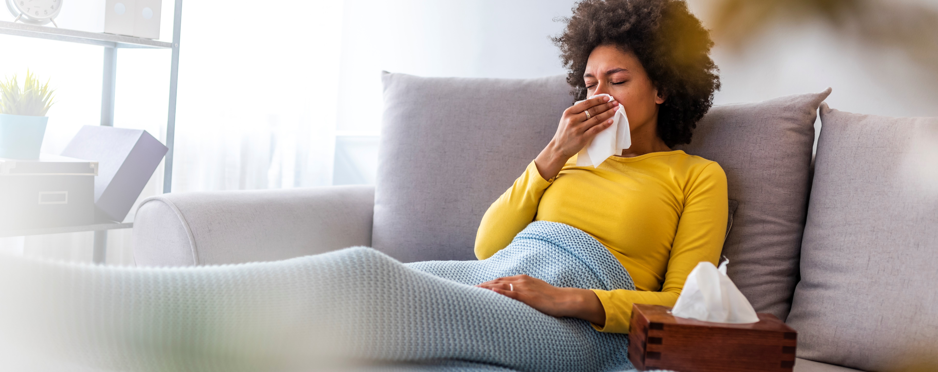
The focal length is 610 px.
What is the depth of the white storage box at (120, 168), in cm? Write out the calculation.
Edges: (148, 132), (96, 214)
Actual size ≈ 28.3 cm
Size in the image = sqrt((148 - 96)^2 + (214 - 132)^2) = 97 px
Depth = focal length * actual size / size in the image = 610 * 28.3 / 97 = 178.0 cm
